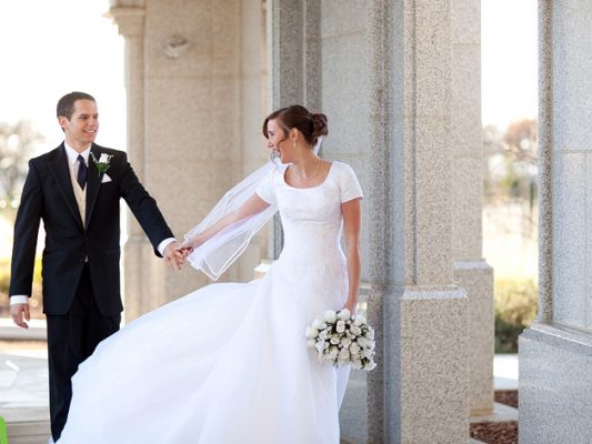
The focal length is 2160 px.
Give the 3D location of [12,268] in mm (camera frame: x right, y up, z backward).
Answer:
(-1482, -241, -11322)

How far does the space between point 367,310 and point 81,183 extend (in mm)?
2421

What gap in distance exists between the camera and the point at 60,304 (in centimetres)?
1129

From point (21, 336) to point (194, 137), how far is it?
5.75 m

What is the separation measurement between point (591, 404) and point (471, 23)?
5.76 metres

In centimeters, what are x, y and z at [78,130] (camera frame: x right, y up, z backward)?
(-114, 48, -1129)

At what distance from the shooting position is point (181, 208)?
22.4 m

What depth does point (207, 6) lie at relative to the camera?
868 inches

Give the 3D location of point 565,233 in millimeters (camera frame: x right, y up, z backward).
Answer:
(1516, -66, -12147)

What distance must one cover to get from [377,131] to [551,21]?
1363 mm

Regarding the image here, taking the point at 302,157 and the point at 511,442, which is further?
the point at 511,442

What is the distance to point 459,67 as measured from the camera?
1632 centimetres

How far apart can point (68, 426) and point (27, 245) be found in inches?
38.1

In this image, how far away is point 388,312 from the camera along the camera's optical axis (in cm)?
1294

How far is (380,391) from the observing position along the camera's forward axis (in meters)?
13.2

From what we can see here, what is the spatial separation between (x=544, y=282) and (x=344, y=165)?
205 cm

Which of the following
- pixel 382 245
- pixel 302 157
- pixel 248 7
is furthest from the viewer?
pixel 248 7

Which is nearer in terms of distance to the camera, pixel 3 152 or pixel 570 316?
pixel 570 316

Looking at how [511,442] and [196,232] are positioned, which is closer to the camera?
[196,232]

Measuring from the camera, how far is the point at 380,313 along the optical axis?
13.1 m

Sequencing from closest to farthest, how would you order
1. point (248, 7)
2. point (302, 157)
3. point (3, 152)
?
point (302, 157) → point (248, 7) → point (3, 152)

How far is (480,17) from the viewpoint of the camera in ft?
54.5

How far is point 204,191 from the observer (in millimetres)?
22466
